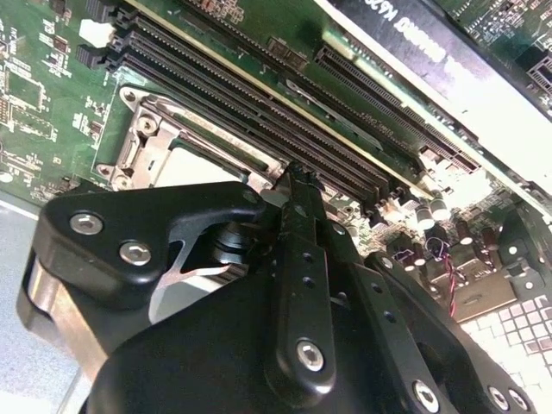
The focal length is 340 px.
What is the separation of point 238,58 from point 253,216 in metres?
0.054

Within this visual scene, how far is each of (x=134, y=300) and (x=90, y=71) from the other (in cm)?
12.6

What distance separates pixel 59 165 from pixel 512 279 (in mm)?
257

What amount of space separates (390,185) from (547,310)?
3.70 inches

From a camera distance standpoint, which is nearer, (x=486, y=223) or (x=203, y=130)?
(x=203, y=130)

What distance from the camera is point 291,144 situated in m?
0.167

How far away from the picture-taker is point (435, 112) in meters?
0.074

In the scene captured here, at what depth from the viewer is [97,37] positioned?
12.2 cm

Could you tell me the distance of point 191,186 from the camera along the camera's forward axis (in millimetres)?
100

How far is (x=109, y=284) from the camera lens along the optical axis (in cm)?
6.6

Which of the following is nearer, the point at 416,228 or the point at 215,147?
the point at 215,147

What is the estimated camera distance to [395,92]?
0.069m

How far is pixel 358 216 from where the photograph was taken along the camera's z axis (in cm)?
19.5

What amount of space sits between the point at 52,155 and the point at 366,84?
6.73 inches

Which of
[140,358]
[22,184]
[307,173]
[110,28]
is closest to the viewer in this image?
[140,358]

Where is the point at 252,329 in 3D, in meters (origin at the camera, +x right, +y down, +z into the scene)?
(-0.005, 0.026, 0.070)

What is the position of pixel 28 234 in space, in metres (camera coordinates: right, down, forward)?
(-0.155, 0.018, 0.213)

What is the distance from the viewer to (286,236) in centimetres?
9.6

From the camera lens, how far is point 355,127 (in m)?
0.141

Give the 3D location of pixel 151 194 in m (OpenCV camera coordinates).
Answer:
(-0.032, -0.003, 0.088)

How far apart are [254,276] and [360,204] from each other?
106mm

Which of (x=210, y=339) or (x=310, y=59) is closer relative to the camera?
(x=210, y=339)

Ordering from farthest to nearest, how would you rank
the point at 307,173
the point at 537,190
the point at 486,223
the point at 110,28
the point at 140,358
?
the point at 486,223, the point at 307,173, the point at 110,28, the point at 537,190, the point at 140,358
